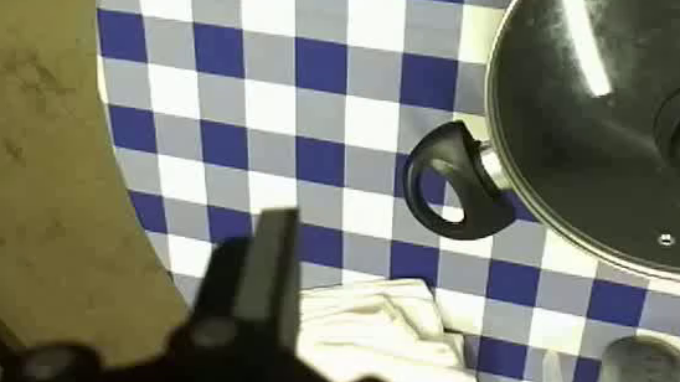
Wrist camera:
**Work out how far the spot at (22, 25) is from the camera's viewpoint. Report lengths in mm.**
1617 mm

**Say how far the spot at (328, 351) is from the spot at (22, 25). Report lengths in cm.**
112.4 cm

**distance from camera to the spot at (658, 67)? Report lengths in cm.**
45.2 cm

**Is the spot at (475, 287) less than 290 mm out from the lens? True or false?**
false

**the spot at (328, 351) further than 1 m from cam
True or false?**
false

